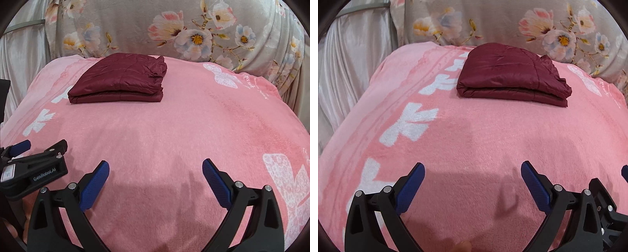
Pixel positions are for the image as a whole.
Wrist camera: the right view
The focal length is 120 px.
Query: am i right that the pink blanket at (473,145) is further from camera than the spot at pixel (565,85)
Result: No.
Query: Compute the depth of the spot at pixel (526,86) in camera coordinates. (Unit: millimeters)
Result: 198 mm.
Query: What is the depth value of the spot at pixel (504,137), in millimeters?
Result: 164 mm.
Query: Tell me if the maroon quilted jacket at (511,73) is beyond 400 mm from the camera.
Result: No.
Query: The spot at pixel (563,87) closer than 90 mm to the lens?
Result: No.
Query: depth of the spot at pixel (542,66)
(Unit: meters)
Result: 0.221 m.
